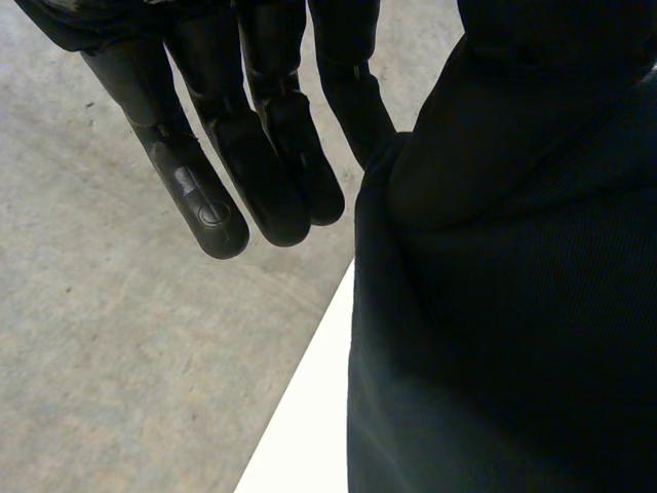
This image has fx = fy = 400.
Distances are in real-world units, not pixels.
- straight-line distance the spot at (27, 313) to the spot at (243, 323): 0.26 metres.
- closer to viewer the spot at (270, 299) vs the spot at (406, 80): The spot at (270, 299).
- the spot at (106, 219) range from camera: 0.52 metres.
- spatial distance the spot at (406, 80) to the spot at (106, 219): 0.55 metres.
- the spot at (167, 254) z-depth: 0.54 metres.
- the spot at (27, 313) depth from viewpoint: 0.48 metres.
